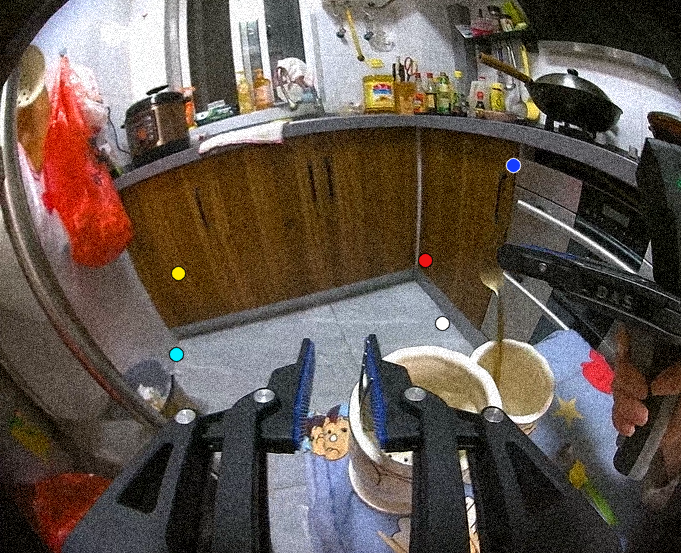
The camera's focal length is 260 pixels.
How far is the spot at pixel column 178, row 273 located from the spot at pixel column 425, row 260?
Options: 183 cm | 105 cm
105 cm
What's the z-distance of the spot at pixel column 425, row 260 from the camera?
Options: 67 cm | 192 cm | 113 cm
113 cm
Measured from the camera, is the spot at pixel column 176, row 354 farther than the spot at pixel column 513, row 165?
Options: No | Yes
Yes
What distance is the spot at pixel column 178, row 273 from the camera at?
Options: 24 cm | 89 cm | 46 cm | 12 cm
89 cm
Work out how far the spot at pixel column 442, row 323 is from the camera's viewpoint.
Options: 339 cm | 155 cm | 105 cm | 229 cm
105 cm
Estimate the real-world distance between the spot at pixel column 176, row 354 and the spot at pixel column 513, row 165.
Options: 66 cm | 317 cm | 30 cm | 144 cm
144 cm
